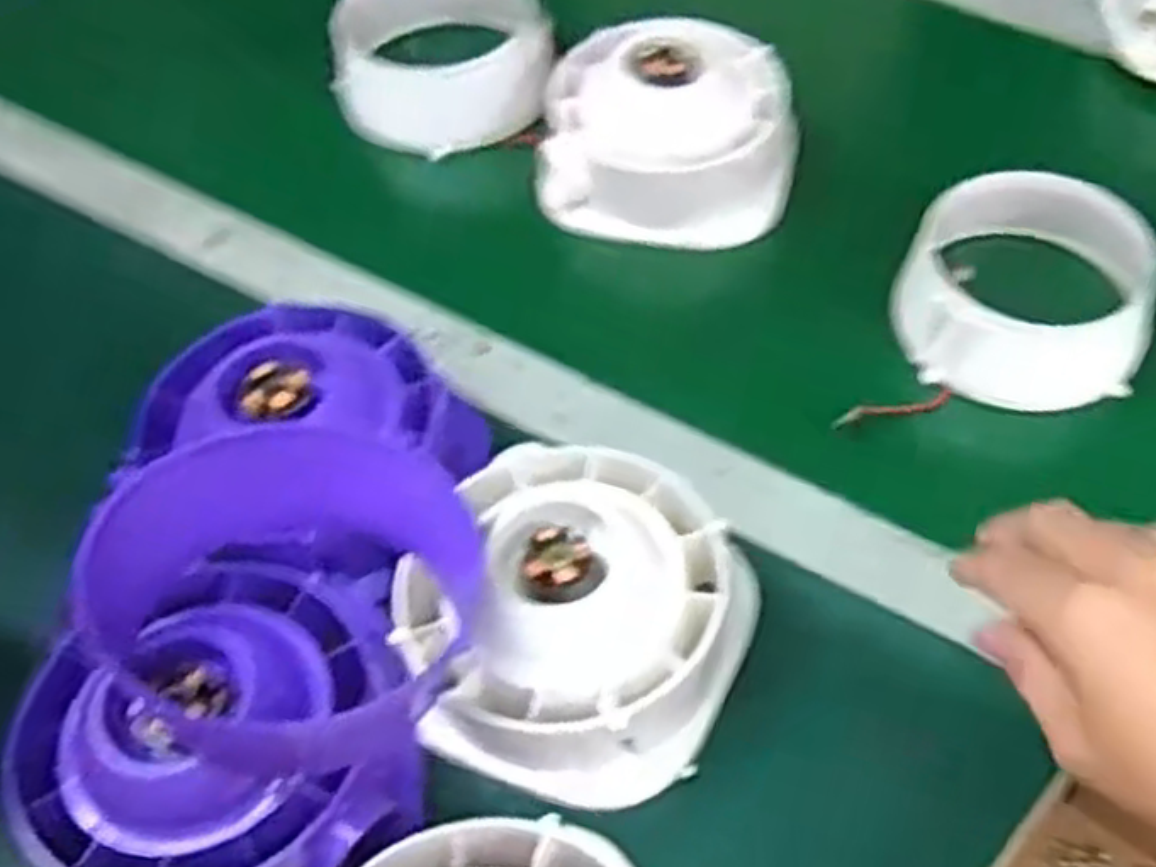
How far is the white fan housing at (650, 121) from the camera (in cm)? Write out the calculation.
Edges: (539, 141), (798, 141)
Real size: about 14.7 cm
Size in pixels = 798 - 539 = 259 px
Focal length: about 1160 px
Distance = focal length * real size / size in pixels = 1160 * 14.7 / 259 = 65.8 cm
